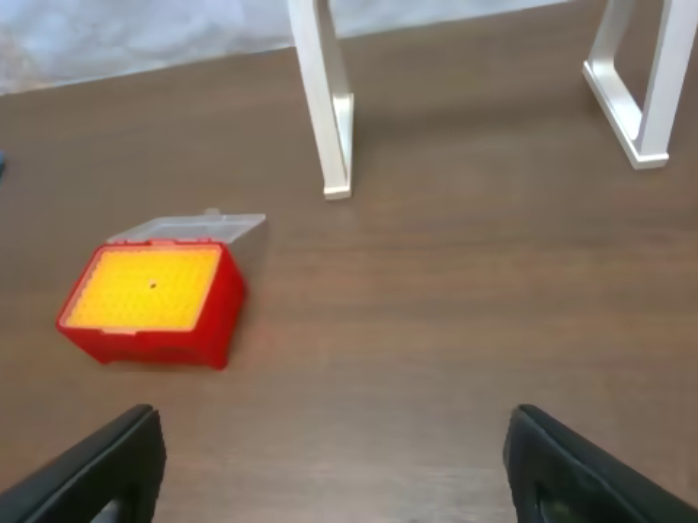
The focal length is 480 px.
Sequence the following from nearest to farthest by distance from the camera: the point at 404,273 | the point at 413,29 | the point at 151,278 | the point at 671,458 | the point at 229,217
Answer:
the point at 671,458 → the point at 151,278 → the point at 404,273 → the point at 229,217 → the point at 413,29

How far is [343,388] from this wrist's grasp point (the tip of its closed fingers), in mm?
257

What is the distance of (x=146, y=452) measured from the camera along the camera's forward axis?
8.9 cm

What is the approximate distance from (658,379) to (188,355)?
327 mm

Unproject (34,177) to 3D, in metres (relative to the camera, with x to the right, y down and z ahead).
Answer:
(-0.405, -0.108, 0.597)

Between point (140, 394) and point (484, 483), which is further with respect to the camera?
point (140, 394)

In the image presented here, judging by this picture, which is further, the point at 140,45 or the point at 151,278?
the point at 140,45

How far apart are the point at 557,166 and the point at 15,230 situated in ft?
1.927

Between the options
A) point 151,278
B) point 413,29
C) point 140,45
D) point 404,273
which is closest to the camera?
point 151,278

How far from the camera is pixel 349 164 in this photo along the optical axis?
48.8 centimetres

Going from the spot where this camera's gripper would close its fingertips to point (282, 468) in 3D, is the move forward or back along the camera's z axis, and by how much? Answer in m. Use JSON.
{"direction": "forward", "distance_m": 0.222}

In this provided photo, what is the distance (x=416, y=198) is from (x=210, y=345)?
0.232 m

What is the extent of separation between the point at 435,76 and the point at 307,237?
0.278 meters

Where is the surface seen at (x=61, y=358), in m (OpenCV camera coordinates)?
(-0.253, 0.085, 0.409)

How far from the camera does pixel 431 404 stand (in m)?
0.329

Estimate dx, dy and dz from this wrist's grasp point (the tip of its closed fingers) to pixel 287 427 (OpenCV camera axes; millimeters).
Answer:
(-41, 83, 239)

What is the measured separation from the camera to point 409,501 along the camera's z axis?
0.294m

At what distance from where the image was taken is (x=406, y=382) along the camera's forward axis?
34.2 cm

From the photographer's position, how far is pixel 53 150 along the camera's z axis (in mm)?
629

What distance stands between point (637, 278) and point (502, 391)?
0.140 meters

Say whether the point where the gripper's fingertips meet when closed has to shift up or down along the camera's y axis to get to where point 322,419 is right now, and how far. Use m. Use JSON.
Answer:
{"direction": "down", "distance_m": 0.076}

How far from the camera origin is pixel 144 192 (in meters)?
0.537

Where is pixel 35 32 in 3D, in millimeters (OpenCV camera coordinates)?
(-467, -341, 691)

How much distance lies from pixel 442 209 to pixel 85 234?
0.380 metres

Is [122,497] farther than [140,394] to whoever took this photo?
No

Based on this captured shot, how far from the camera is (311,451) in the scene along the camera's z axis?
0.323 meters

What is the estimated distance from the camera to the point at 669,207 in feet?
1.307
